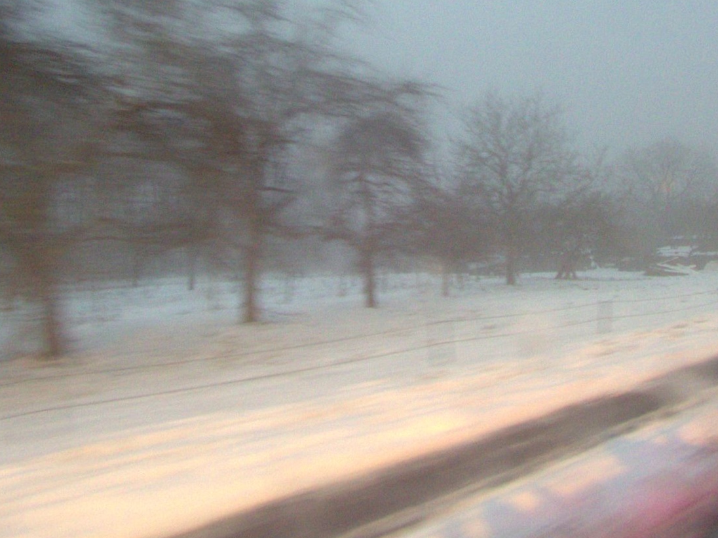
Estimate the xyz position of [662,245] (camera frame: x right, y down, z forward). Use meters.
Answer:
(24.72, -1.86, 53.26)

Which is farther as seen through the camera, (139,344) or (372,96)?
(372,96)

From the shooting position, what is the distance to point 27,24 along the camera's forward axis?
2.54 m

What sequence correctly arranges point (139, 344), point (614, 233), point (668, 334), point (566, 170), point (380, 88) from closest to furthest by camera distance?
point (668, 334)
point (139, 344)
point (380, 88)
point (566, 170)
point (614, 233)

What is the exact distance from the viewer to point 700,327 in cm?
843

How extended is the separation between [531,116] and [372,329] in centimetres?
2020

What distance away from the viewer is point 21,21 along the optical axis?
249cm

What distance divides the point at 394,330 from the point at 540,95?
21.3 meters

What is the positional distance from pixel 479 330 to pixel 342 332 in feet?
9.35

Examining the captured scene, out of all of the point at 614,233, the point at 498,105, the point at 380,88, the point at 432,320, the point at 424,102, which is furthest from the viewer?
the point at 614,233

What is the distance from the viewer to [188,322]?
50.8ft

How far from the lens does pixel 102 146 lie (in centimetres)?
920

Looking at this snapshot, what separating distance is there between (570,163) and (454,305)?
465 inches

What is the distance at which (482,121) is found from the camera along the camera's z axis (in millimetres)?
29737

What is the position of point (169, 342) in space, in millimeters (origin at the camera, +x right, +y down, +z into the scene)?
(-3421, 1271, 11809)

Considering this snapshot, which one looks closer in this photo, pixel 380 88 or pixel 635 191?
pixel 380 88

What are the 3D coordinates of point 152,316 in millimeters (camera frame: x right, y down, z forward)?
(-5841, 1278, 18425)

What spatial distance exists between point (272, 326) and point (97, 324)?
572 centimetres

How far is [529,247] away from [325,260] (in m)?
25.2

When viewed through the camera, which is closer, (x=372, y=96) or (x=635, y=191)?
(x=372, y=96)

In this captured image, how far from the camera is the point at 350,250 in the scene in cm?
1165

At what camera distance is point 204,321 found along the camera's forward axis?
15889 mm

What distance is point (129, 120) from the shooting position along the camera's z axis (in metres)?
9.20
